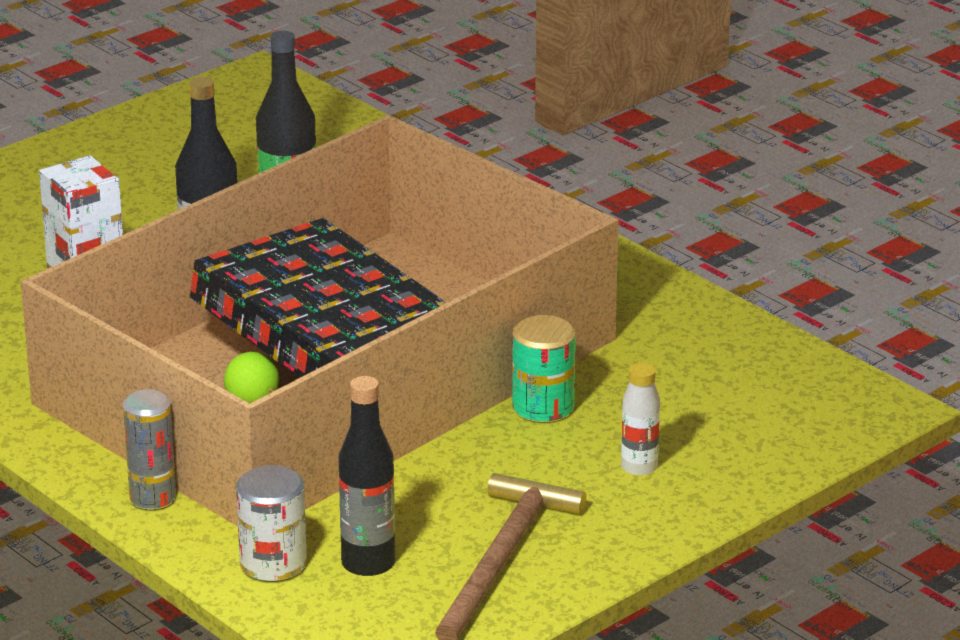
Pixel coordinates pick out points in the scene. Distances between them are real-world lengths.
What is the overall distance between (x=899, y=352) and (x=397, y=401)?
5.727 ft

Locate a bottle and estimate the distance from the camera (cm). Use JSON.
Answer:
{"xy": [640, 421], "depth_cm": 354.9}

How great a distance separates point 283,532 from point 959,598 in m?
1.493

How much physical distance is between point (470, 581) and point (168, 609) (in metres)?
1.241

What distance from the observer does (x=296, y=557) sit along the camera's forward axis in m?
3.397

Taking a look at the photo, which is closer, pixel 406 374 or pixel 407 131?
pixel 406 374

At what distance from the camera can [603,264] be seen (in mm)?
3770

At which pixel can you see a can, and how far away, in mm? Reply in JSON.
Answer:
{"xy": [149, 449], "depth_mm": 3477}

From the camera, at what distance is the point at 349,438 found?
3345mm

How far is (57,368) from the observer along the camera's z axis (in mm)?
3646

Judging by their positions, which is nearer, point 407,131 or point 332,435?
point 332,435

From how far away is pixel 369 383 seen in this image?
130.74 inches

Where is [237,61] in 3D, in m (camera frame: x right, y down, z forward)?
(-0.354, -0.377, 4.522)

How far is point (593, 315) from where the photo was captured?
12.447ft

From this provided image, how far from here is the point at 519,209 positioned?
387.2cm

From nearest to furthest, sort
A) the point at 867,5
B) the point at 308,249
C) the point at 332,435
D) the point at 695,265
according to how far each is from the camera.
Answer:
1. the point at 332,435
2. the point at 308,249
3. the point at 695,265
4. the point at 867,5

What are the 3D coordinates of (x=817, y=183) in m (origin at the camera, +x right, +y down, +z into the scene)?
(0.614, -0.248, 5.640)

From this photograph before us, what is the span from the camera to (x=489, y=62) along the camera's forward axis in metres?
6.071

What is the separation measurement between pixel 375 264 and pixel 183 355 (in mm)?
265
